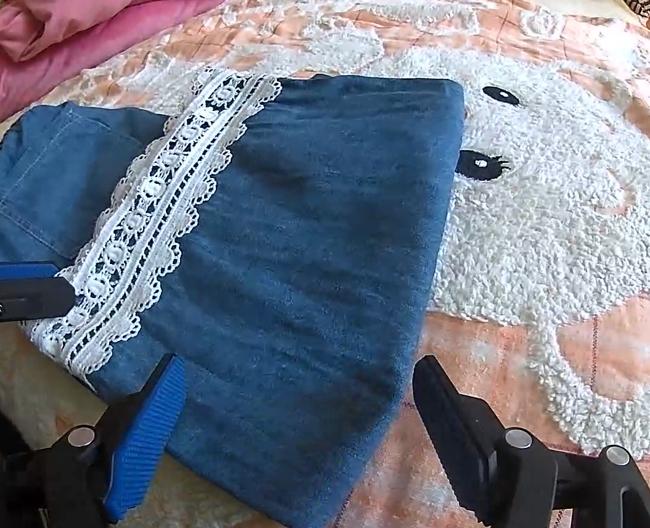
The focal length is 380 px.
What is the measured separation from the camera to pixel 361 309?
145mm

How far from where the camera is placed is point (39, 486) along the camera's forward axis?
5.4cm

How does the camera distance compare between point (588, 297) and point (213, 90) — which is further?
point (213, 90)

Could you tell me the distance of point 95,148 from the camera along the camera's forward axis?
23.3cm

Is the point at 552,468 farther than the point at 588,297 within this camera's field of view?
No

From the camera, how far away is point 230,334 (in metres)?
0.149

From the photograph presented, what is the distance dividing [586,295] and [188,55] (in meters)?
0.438

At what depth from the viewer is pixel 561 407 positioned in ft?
0.385

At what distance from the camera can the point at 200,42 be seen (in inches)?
14.64

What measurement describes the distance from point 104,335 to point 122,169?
0.131 m

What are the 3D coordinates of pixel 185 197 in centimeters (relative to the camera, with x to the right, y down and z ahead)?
(-7.0, -3.4, 17.8)

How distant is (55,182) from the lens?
0.688ft

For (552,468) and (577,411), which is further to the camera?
(577,411)

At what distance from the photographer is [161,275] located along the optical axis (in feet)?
0.530

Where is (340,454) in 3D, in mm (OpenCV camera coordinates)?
(6, 64, 116)

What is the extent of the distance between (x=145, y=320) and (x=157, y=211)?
5.7cm

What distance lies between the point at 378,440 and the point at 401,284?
0.060 meters

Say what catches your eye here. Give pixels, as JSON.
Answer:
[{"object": "white lace hem", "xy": [161, 205]}]
